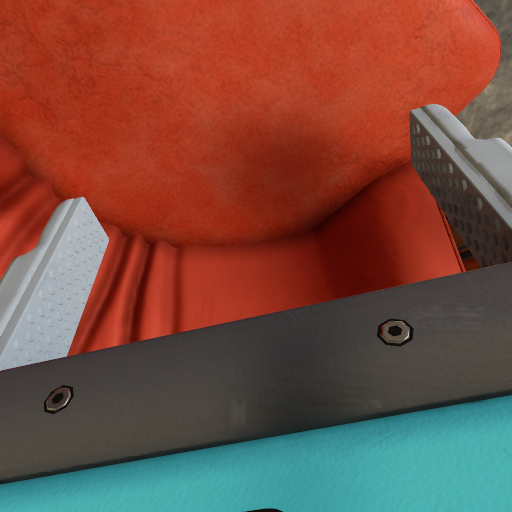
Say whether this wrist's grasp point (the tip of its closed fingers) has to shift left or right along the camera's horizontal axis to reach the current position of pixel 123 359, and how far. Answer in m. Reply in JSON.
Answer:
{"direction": "left", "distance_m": 0.017}

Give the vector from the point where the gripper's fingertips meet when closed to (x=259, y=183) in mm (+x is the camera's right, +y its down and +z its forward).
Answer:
(8, -75, 461)

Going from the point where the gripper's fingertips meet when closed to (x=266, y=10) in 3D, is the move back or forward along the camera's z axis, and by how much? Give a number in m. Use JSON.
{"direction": "forward", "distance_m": 0.334}

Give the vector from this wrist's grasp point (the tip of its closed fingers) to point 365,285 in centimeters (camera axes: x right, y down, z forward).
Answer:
(13.4, 6.1, 37.0)

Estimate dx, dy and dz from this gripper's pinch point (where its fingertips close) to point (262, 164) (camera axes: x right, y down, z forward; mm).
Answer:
(12, -98, 443)

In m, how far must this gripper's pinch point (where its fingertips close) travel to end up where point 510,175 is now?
0.080

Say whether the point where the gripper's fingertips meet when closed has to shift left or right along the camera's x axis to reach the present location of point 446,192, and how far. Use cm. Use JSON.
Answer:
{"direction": "right", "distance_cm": 5.5}

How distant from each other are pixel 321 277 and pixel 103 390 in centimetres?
52.8

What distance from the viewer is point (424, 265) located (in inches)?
19.30

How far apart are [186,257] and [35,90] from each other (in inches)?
11.39

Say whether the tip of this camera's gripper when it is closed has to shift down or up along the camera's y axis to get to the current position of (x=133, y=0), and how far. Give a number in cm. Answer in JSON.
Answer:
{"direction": "up", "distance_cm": 25.1}

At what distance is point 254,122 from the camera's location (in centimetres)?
55.8

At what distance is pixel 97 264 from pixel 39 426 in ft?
0.299

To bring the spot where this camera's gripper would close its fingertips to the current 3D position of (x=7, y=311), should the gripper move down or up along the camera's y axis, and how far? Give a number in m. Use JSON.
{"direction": "down", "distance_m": 0.040}

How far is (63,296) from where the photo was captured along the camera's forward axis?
0.414 ft

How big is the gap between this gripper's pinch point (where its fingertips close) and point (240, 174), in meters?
0.459

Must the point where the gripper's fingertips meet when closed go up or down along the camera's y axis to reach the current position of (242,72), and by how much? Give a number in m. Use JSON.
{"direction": "up", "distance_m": 0.193}

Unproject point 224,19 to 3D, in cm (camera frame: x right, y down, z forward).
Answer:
(-3.5, -26.4, 48.8)

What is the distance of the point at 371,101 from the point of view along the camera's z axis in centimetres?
54.9

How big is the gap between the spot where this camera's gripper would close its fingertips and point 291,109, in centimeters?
43.2
